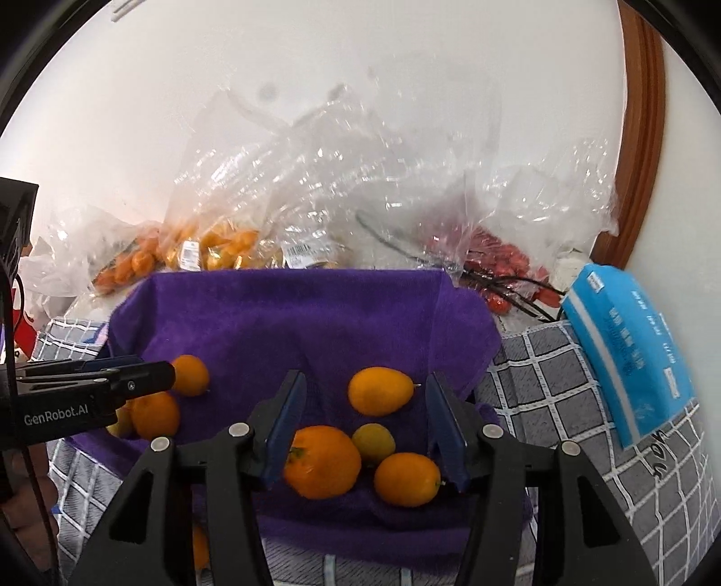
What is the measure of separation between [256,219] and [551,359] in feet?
1.113

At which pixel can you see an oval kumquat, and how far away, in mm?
(381, 390), 164 mm

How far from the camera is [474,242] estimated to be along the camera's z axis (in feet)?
0.899

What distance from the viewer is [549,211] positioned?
0.262 metres

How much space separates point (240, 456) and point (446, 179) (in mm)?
206

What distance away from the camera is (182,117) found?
25.9cm

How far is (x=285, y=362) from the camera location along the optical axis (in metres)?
0.210

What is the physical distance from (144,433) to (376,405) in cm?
17.0

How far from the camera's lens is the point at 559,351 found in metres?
0.193

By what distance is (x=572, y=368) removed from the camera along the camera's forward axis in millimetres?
179

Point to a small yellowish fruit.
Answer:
[374, 442]

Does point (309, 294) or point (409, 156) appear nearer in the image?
point (409, 156)

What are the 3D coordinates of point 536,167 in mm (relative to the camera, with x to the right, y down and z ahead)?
(234, -193, 294)

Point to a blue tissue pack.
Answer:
(631,347)

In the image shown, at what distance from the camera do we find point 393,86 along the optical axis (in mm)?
242

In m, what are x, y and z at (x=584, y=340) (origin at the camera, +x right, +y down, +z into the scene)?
(0.192, 0.029, 0.187)

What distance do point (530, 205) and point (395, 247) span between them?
0.587ft

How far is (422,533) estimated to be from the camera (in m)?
0.096

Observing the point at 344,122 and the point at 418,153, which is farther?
the point at 344,122

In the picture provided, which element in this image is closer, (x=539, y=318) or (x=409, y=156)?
(x=409, y=156)
